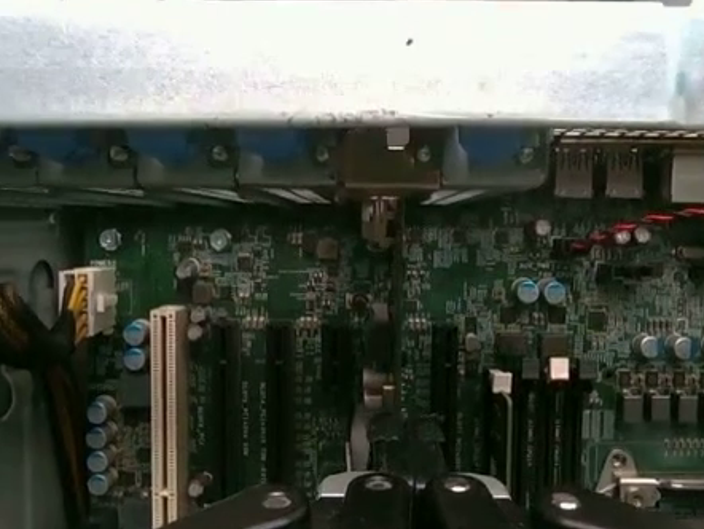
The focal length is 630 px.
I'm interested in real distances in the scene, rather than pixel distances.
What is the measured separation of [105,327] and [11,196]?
79 millimetres

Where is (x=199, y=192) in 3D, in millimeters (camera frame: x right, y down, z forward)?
(-37, -18, 153)

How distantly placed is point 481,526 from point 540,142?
7.3 cm

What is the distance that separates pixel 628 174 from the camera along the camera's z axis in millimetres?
216

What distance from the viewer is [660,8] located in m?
0.082

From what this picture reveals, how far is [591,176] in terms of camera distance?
217 millimetres

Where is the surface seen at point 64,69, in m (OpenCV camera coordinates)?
(-0.039, -0.026, 0.085)

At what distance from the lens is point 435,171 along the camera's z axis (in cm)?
12.6

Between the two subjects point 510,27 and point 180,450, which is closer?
point 510,27

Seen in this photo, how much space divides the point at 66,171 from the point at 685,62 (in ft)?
0.370

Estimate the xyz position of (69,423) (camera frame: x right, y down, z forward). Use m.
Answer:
(-0.102, 0.057, 0.229)

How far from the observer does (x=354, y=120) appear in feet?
0.277

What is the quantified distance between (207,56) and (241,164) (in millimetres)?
42

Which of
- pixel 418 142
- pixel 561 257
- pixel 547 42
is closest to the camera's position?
pixel 547 42

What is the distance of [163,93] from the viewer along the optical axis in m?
0.085

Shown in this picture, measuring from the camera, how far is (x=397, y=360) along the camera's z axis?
234 millimetres

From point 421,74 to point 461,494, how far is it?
0.069m

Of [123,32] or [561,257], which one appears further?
[561,257]

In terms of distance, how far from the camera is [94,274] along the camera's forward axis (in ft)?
0.720

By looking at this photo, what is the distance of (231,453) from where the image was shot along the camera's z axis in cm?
23.8

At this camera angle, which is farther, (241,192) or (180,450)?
(180,450)

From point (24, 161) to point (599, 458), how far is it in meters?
0.216

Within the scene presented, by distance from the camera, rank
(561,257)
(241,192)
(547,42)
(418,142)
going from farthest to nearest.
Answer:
(561,257) → (241,192) → (418,142) → (547,42)
